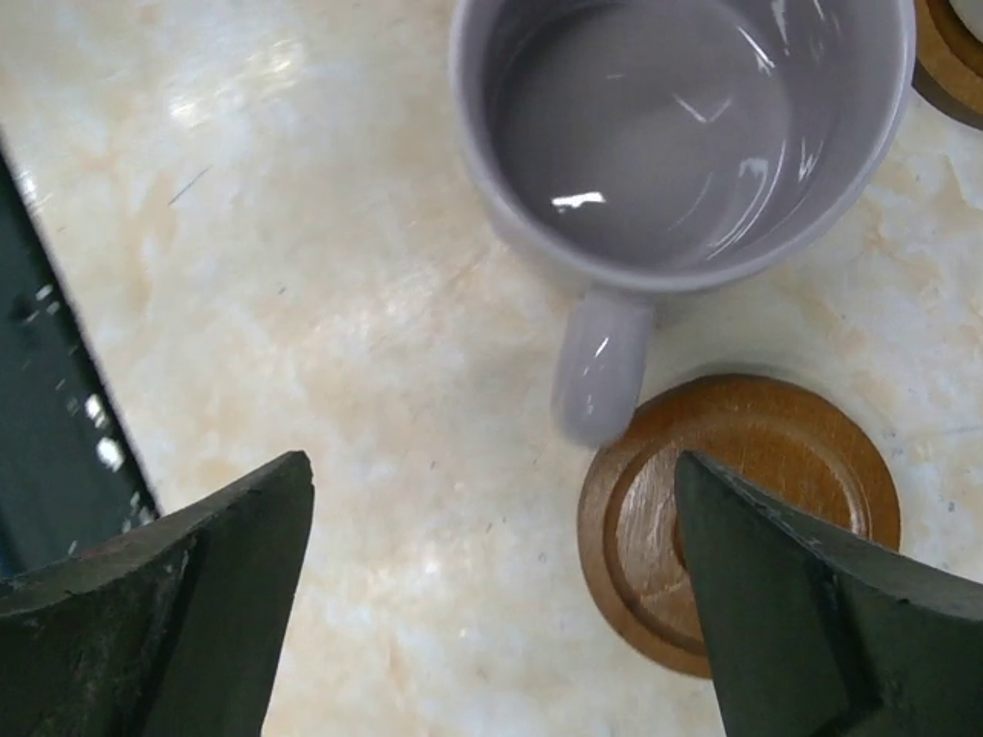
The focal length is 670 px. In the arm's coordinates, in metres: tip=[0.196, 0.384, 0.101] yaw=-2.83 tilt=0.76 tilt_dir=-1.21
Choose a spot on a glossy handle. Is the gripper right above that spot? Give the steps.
Glossy handle: at (608, 329)
Where the gripper would land: (511, 404)
Error right in the image ≈ 0.025 m
Error up in the image ≈ 0.030 m
Image right, in the arm's axes = (cos(yaw), sin(yaw)) = (cos(-2.83), sin(-2.83)) = (-0.952, -0.307)
Image up, in the arm's axes = (-sin(yaw), cos(yaw)) = (0.307, -0.952)
Move = error right × image right + error up × image up = 0.025 × (-0.952, -0.307) + 0.030 × (0.307, -0.952) = (-0.015, -0.036) m
Goal = tip + move = (0.196, 0.384) + (-0.015, -0.036) = (0.181, 0.348) m
Length of the move = √((-0.015)² + (-0.036)²) = 0.039 m
Lined up (within 0.02 m)? 0.039 ≥ 0.02, so no
